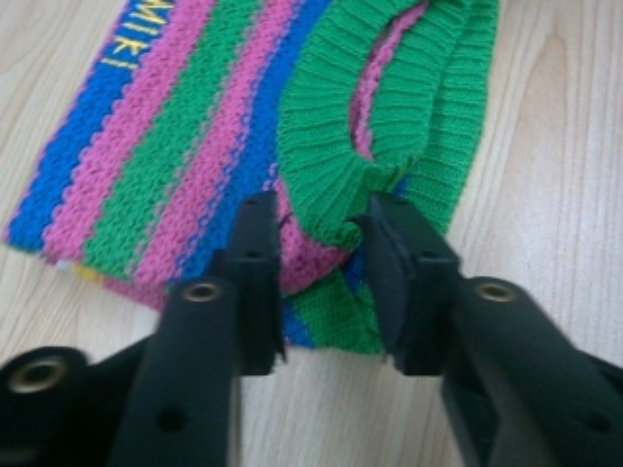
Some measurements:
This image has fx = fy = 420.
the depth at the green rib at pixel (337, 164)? 11.7 centimetres.
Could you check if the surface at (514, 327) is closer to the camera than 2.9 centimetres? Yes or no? No.
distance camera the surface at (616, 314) 11.5 centimetres.
